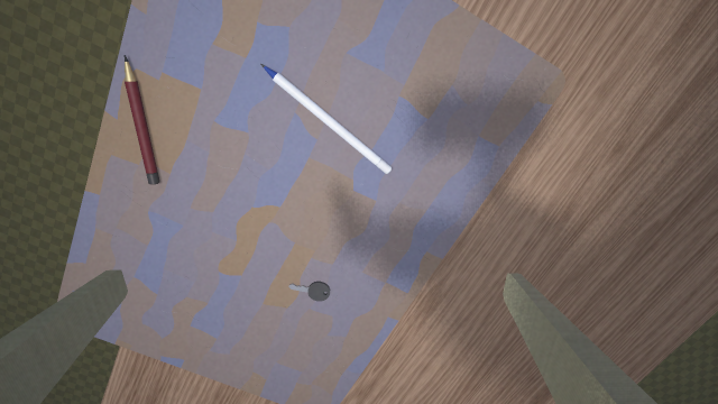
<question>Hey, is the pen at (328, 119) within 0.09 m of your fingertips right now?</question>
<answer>no</answer>
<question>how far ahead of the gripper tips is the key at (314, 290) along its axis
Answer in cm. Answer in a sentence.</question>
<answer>The key at (314, 290) lies ahead of the gripper tips, along the gripper axis, by 22.8 cm.</answer>
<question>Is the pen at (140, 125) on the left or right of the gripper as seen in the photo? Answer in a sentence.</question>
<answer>For alignment with the pen at (140, 125), the direction of travel is left.</answer>
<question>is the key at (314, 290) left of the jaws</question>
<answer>yes</answer>
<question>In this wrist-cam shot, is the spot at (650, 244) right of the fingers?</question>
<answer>yes</answer>
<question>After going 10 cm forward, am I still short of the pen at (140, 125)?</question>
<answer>yes</answer>
